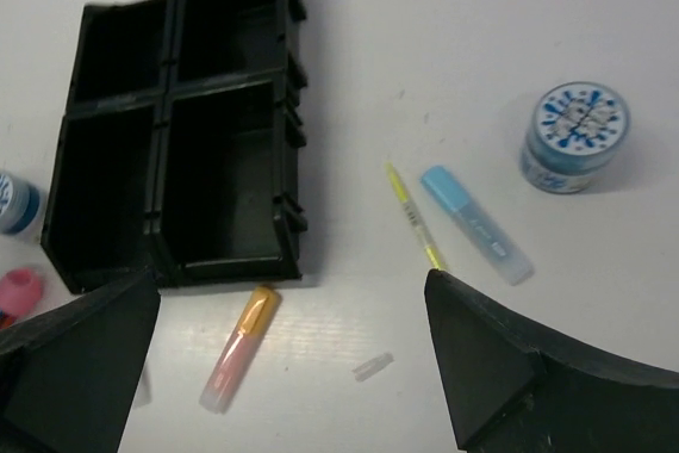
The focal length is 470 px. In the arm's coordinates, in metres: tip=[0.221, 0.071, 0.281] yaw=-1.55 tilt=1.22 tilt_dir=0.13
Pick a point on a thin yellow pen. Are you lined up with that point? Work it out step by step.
Thin yellow pen: pixel (410, 209)
Going straight down, the gripper lands at: (400, 344)
Offset right in the picture ~ 0.017 m
Offset up in the picture ~ 0.117 m
Picture right, in the arm's axes = (cos(yaw), sin(yaw)) = (cos(-1.55), sin(-1.55)) = (0.021, -1.000)
Picture up, in the arm's axes = (-sin(yaw), cos(yaw)) = (1.000, 0.021)
Move = offset right * picture right + offset up * picture up = 0.017 * (0.021, -1.000) + 0.117 * (1.000, 0.021) = (0.117, -0.015) m
New position = tip + move = (0.221, 0.071) + (0.117, -0.015) = (0.338, 0.056) m
Distance to move = sqrt(0.117**2 + (-0.015)**2) = 0.118 m
Lined up (within 0.02 m)? 0.118 >= 0.02, so no
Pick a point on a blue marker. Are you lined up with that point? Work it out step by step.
Blue marker: pixel (494, 244)
Going straight down, the gripper lands at: (400, 344)
Offset right in the picture ~ 0.084 m
Offset up in the picture ~ 0.077 m
Picture right, in the arm's axes = (cos(yaw), sin(yaw)) = (cos(-1.55), sin(-1.55)) = (0.021, -1.000)
Picture up, in the arm's axes = (-sin(yaw), cos(yaw)) = (1.000, 0.021)
Move = offset right * picture right + offset up * picture up = 0.084 * (0.021, -1.000) + 0.077 * (1.000, 0.021) = (0.079, -0.082) m
New position = tip + move = (0.221, 0.071) + (0.079, -0.082) = (0.300, -0.011) m
Distance to move = sqrt(0.079**2 + (-0.082)**2) = 0.114 m
Lined up (within 0.02 m)? 0.114 >= 0.02, so no
